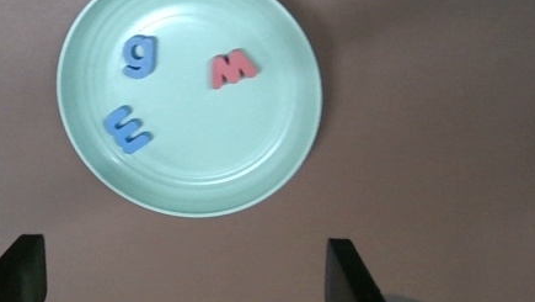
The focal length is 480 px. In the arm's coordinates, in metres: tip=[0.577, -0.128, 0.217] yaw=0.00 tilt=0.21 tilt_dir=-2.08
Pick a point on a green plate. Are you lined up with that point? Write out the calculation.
Green plate: at (225, 144)
Going straight down, the gripper lands at: (231, 86)
Error right in the image ≈ -0.005 m
Error up in the image ≈ -0.049 m
Image right, in the arm's axes = (cos(yaw), sin(yaw)) = (cos(0.00), sin(0.00)) = (1.000, 0.000)
Image up, in the arm's axes = (-sin(yaw), cos(yaw)) = (0.000, 1.000)
Move = error right * image right + error up * image up = -0.005 * (1.000, 0.000) + (-0.049) * (0.000, 1.000) = (-0.005, -0.049) m
New position = tip + move = (0.577, -0.128) + (-0.005, -0.049) = (0.572, -0.177) m
Distance to move = sqrt((-0.005)^2 + (-0.049)^2) = 0.049 m
Lined up (within 0.02 m)? 0.049 >= 0.02, so no
